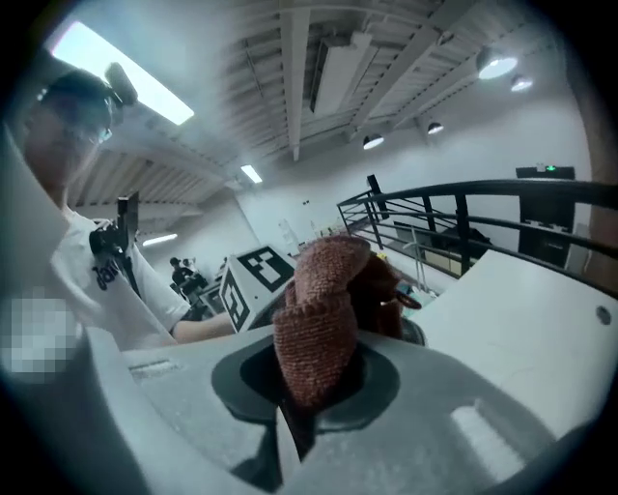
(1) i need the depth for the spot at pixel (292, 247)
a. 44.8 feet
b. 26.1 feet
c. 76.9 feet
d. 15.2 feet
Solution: d. 15.2 feet
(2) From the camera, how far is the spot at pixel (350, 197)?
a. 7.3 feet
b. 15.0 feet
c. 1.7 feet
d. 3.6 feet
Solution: b. 15.0 feet
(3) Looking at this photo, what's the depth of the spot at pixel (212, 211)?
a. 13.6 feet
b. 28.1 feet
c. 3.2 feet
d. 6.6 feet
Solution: a. 13.6 feet
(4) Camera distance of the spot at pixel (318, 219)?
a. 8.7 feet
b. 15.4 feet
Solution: b. 15.4 feet
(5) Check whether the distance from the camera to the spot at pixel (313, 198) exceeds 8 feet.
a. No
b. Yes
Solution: b. Yes
